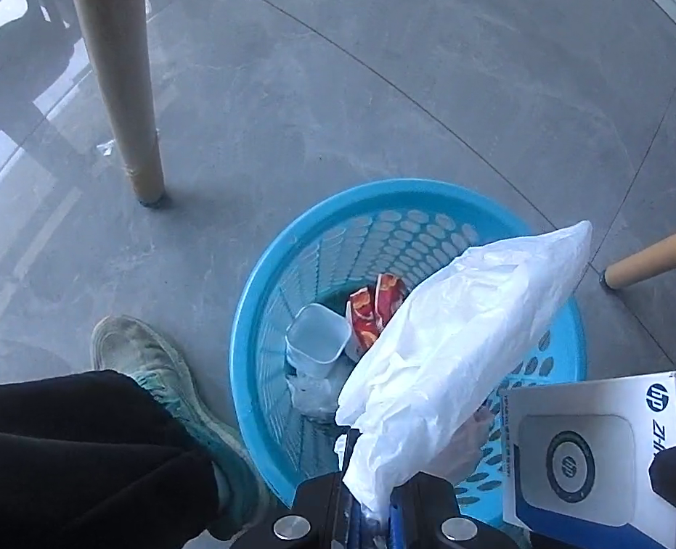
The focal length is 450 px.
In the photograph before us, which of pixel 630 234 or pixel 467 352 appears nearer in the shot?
pixel 467 352

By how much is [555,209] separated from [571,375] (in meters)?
0.38

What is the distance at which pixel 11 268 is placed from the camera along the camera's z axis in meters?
0.49

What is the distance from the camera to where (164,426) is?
1.133ft

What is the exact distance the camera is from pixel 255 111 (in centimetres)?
57.8

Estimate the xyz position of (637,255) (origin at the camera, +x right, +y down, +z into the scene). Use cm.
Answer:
(40.8, -3.9, 51.4)

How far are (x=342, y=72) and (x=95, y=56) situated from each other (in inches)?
16.80

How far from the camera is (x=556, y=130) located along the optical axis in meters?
0.65

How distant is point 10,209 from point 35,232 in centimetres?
6.6

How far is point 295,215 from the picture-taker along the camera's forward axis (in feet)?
1.83

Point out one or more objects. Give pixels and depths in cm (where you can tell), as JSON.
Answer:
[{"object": "clear cup", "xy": [316, 343]}, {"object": "grey floor", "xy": [367, 75], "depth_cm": 61.2}, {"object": "blue basket", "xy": [251, 336], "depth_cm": 28.4}, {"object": "red wrapper", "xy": [383, 307]}, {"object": "white plastic bag", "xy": [469, 336], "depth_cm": 11.8}]

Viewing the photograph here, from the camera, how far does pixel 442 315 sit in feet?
0.41

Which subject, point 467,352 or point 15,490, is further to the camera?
point 15,490

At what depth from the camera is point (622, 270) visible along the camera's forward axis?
0.55 meters

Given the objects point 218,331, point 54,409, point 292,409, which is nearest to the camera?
point 54,409

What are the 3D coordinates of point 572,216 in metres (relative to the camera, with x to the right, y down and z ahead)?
(0.357, -0.099, 0.619)

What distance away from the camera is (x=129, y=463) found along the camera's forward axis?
0.869ft

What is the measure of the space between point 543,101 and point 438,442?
0.72 metres
